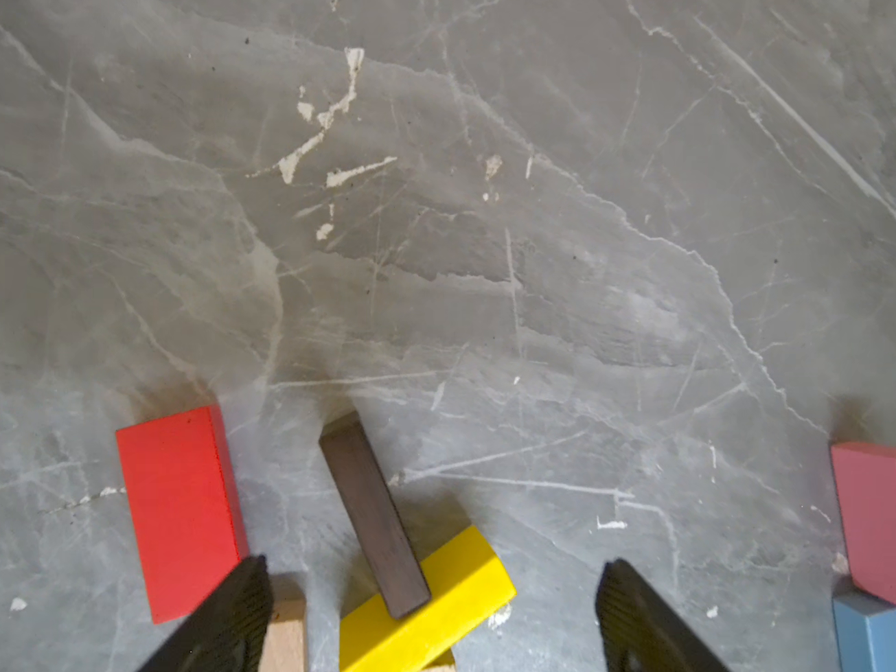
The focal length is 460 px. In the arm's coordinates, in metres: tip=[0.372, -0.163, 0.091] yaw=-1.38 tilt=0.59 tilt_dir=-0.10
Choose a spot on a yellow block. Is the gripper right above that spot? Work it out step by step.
Yellow block: at (388, 650)
Where the gripper would land: (392, 504)
Offset right in the image ≈ -0.001 m
Offset up in the image ≈ -0.044 m
Image right, in the arm's axes = (cos(yaw), sin(yaw)) = (cos(-1.38), sin(-1.38)) = (0.190, -0.982)
Image up, in the arm's axes = (-sin(yaw), cos(yaw)) = (0.982, 0.190)
Move = offset right × image right + offset up × image up = -0.001 × (0.190, -0.982) + (-0.044) × (0.982, 0.190) = (-0.043, -0.007) m
Target = tip + move = (0.372, -0.163) + (-0.043, -0.007) = (0.329, -0.170) m
Length of the move = √((-0.043)² + (-0.007)²) = 0.044 m
Lined up (within 0.02 m)? 0.044 ≥ 0.02, so no
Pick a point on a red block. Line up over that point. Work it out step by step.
Red block: at (182, 493)
Where the gripper would land: (392, 504)
Offset right in the image ≈ -0.068 m
Offset up in the image ≈ 0.004 m
Image right, in the arm's axes = (cos(yaw), sin(yaw)) = (cos(-1.38), sin(-1.38)) = (0.190, -0.982)
Image up, in the arm's axes = (-sin(yaw), cos(yaw)) = (0.982, 0.190)
Move = offset right × image right + offset up × image up = -0.068 × (0.190, -0.982) + 0.004 × (0.982, 0.190) = (-0.009, 0.068) m
Target = tip + move = (0.372, -0.163) + (-0.009, 0.068) = (0.363, -0.095) m
Length of the move = √((-0.009)² + 0.068²) = 0.069 m
Lined up to begin with (within 0.02 m)? 0.069 ≥ 0.02, so no
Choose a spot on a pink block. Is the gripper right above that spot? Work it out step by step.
Pink block: at (882, 478)
Where the gripper would land: (392, 504)
Offset right in the image ≈ 0.208 m
Offset up in the image ≈ -0.002 m
Image right, in the arm's axes = (cos(yaw), sin(yaw)) = (cos(-1.38), sin(-1.38)) = (0.190, -0.982)
Image up, in the arm's axes = (-sin(yaw), cos(yaw)) = (0.982, 0.190)
Move = offset right × image right + offset up × image up = 0.208 × (0.190, -0.982) + (-0.002) × (0.982, 0.190) = (0.038, -0.205) m
Target = tip + move = (0.372, -0.163) + (0.038, -0.205) = (0.410, -0.368) m
Length of the move = √(0.038² + (-0.205)²) = 0.208 m
Lined up (within 0.02 m)? 0.208 ≥ 0.02, so no
